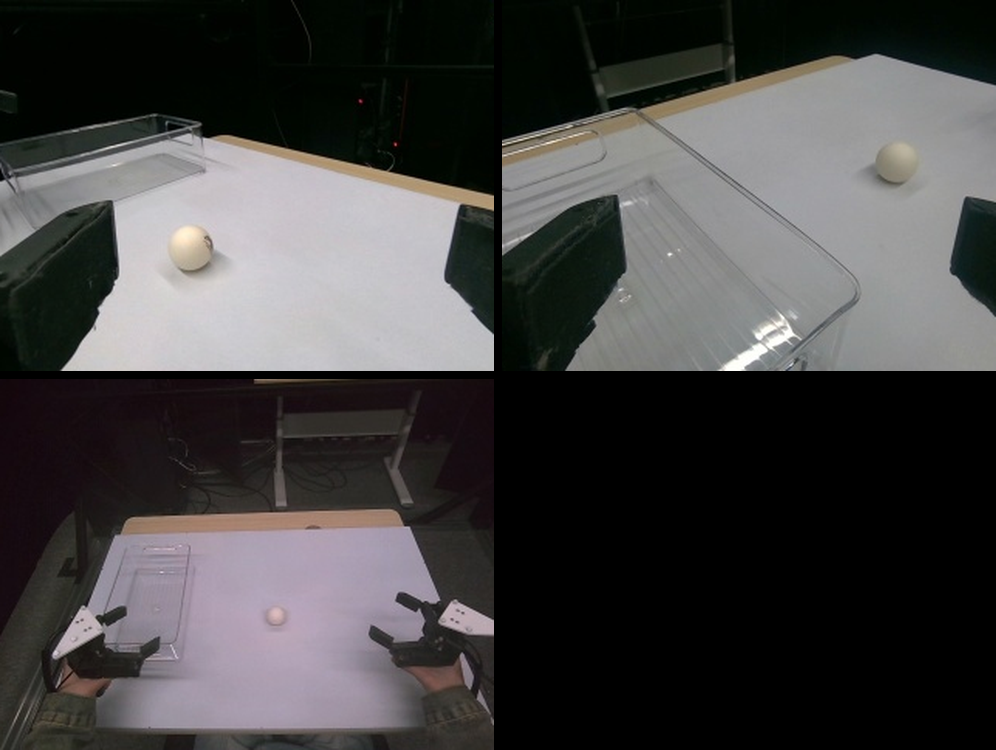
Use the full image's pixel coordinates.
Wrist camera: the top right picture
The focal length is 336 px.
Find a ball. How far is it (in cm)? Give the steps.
Pixel: (896, 162)
Edge pixels: (881, 178), (911, 147)
Apparent size = √((911 - 881)² + (178 - 147)²) = 43 px
Real size ≈ 4.1 cm
Depth = focal length · real size / apparent size = 336 · 4.1 / 43 = 32.0 cm
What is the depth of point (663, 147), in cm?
28.9
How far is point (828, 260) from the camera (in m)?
0.164
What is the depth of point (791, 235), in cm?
18.2
